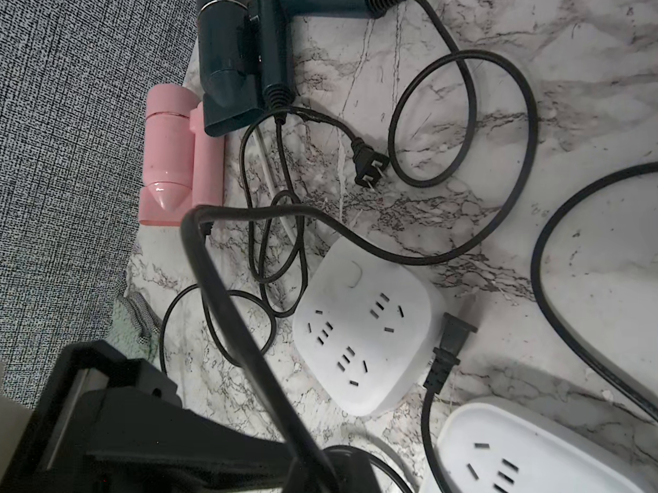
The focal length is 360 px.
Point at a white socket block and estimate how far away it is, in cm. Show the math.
Pixel: (371, 311)
Edges: (325, 391), (403, 266)
Size in pixels = sqrt((403 - 325)^2 + (391 - 266)^2) = 147 px
Actual size ≈ 9.8 cm
Distance = focal length * actual size / size in pixels = 360 * 9.8 / 147 = 24.0 cm
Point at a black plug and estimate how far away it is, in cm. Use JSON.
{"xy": [371, 161], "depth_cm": 27.4}
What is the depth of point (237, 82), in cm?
36.7
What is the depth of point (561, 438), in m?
0.167
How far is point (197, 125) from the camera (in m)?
0.429
